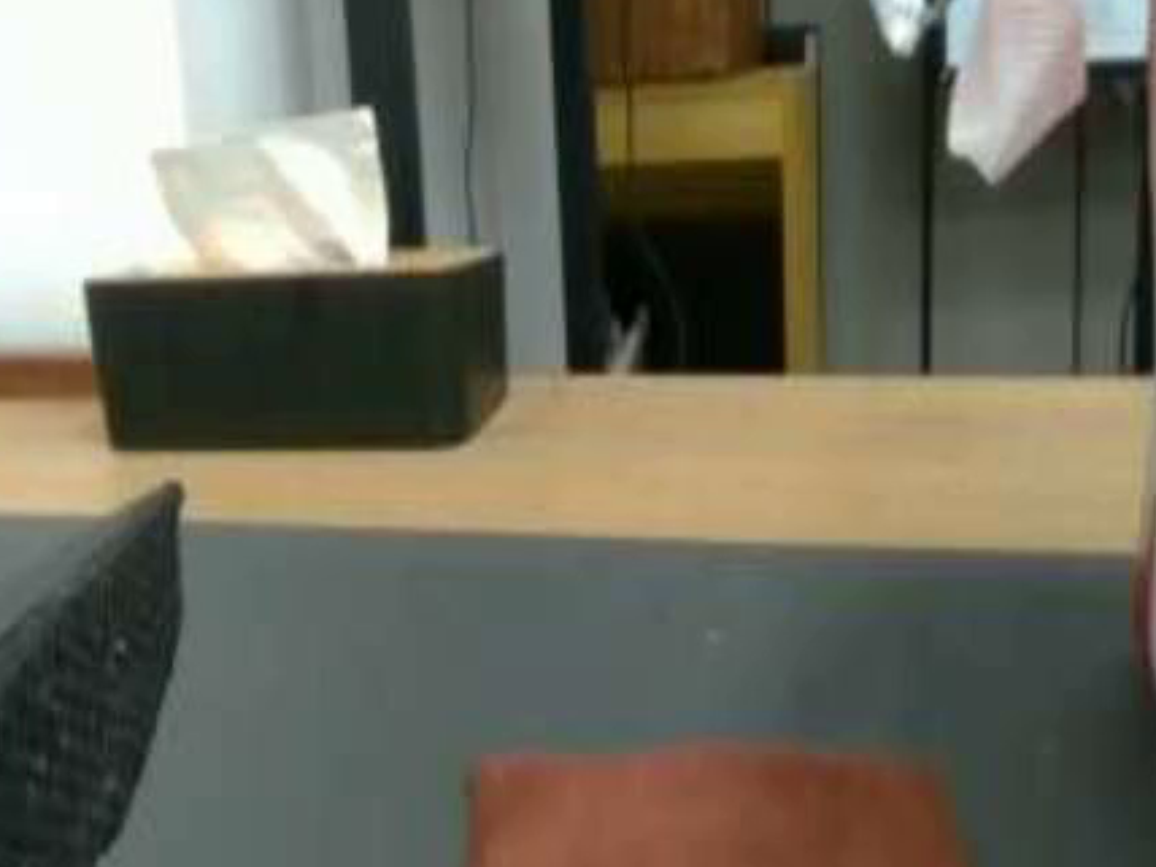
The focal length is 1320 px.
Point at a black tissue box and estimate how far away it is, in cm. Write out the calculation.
Location: (282, 355)
Endpoints: (95, 365), (502, 343)
Apparent size = sqrt((502 - 95)^2 + (365 - 343)^2) = 408 px
Real size: about 24.2 cm
Depth = focal length * real size / apparent size = 1320 * 24.2 / 408 = 78.3 cm
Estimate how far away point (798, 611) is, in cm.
51.7
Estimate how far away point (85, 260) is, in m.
0.928
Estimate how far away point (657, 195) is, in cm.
250.2
